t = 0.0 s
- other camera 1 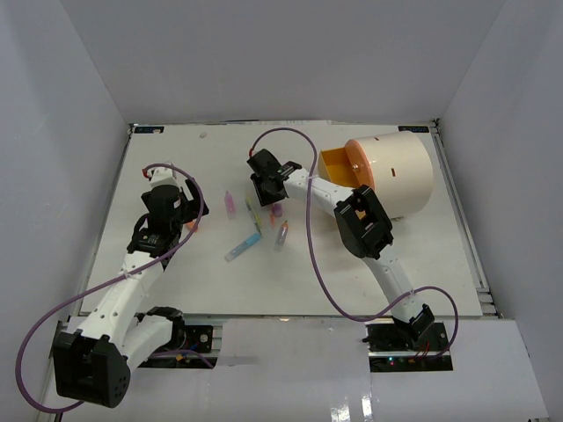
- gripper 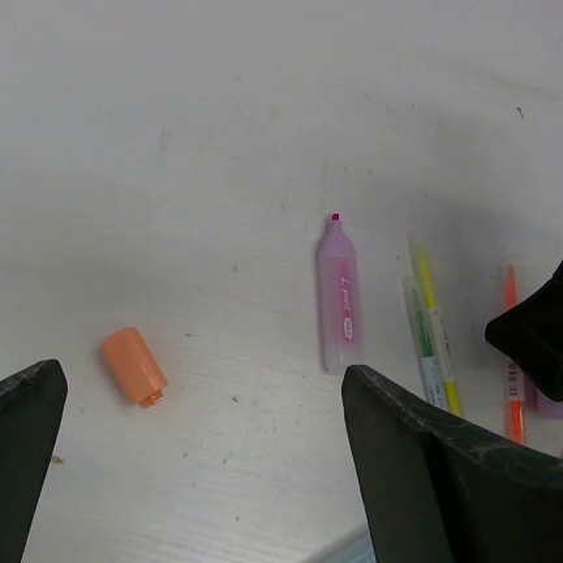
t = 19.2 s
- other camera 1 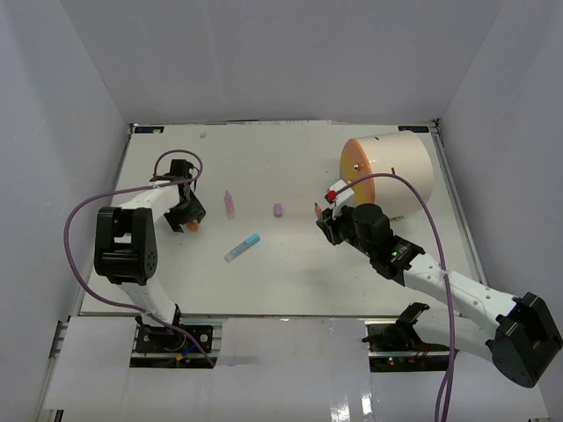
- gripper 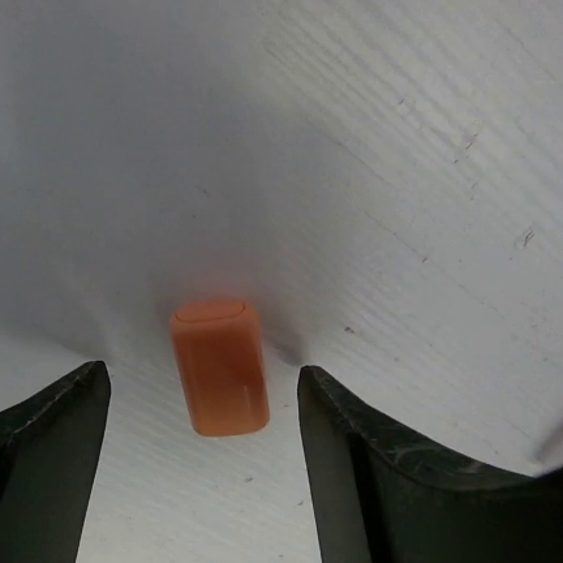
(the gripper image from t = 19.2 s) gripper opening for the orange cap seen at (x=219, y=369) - 23 mm.
